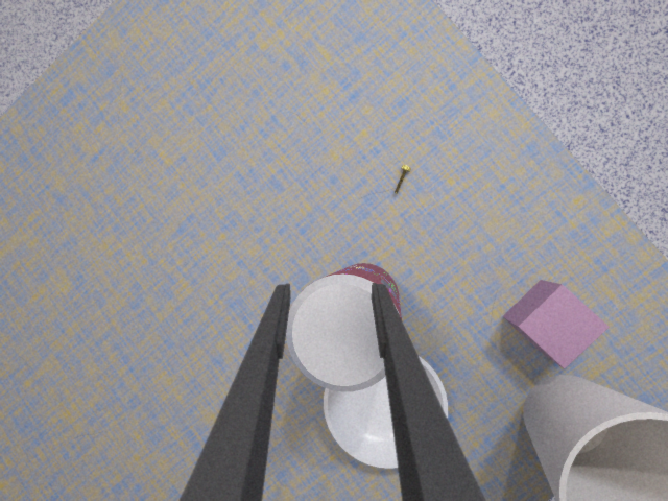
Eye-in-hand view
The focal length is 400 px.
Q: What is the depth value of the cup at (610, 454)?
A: 266 millimetres.
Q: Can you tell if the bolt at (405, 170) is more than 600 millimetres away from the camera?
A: No.
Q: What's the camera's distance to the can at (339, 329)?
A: 174 millimetres.
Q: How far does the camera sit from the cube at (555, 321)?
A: 250 millimetres.
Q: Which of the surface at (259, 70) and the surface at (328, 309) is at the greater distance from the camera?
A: The surface at (259, 70).
